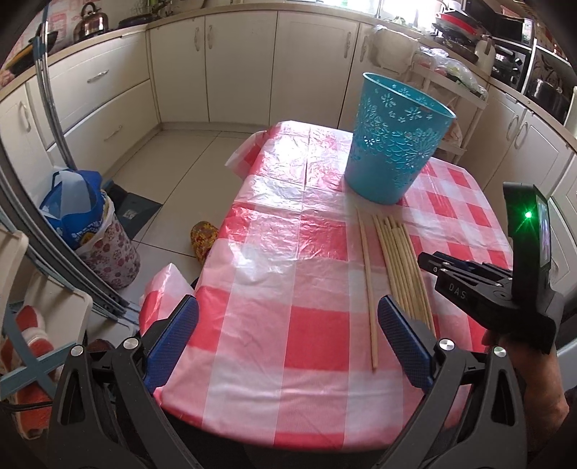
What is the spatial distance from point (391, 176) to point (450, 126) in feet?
3.048

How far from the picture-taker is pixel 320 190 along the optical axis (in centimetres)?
29.6

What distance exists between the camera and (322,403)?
138 mm

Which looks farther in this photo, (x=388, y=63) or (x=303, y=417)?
(x=388, y=63)

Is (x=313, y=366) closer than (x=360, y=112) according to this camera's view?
Yes

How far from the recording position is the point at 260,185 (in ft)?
0.939

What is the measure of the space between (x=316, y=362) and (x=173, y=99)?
1434mm

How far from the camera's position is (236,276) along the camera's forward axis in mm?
202

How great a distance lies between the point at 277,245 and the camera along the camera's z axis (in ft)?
0.759

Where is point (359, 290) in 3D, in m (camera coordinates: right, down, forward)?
(0.073, 0.056, 0.210)

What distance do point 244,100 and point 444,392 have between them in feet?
4.180

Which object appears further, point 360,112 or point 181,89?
point 181,89

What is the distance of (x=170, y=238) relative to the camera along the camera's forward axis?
0.731 metres

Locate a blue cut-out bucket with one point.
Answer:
(392, 144)

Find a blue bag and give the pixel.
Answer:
(72, 205)

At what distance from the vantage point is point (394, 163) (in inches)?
9.30

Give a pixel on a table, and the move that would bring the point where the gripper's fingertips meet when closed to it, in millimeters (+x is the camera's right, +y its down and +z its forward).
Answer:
(309, 335), offset (20, 52, 46)

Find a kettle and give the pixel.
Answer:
[90, 21]

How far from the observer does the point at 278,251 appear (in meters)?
0.226

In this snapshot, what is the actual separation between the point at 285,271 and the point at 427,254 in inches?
6.16

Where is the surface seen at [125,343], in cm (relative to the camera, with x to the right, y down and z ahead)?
(-6.2, 4.2, 6.1)
